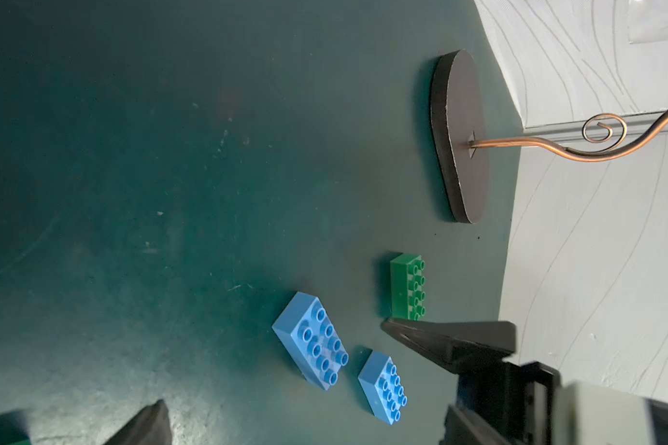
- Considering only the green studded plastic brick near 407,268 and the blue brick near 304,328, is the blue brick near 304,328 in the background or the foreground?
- the foreground
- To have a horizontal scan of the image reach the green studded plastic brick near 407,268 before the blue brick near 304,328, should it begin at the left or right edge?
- right
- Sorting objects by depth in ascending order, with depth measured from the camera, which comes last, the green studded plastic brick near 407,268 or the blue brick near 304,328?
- the green studded plastic brick
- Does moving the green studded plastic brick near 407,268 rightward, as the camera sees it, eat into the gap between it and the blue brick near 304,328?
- no
